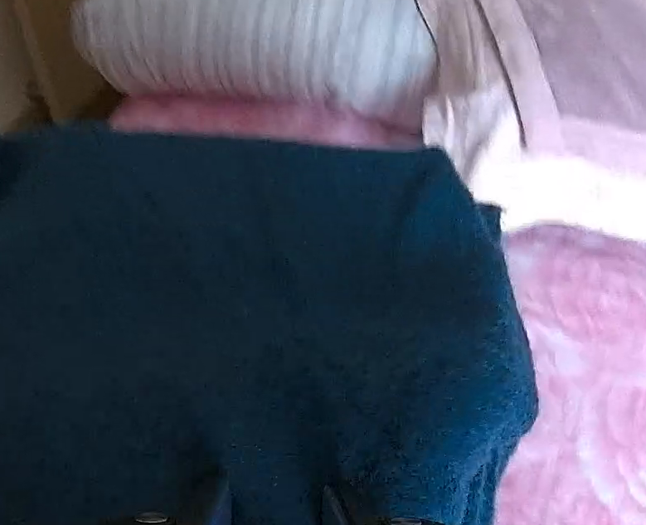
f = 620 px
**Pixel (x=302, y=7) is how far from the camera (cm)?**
51.1 centimetres

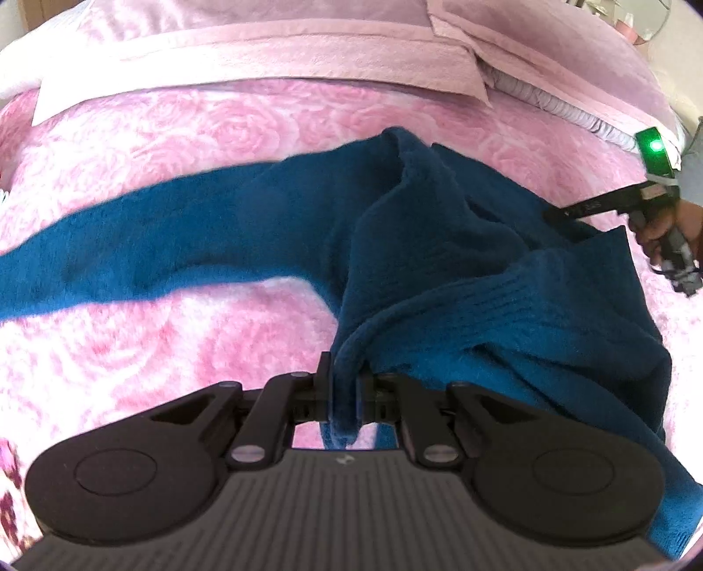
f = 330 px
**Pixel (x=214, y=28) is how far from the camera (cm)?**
31.5 centimetres

